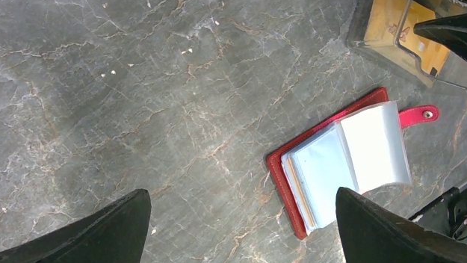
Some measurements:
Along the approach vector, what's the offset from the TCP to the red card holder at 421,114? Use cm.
Approximately 19.3 cm.
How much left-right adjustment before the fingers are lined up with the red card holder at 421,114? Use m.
Right 0.210 m.
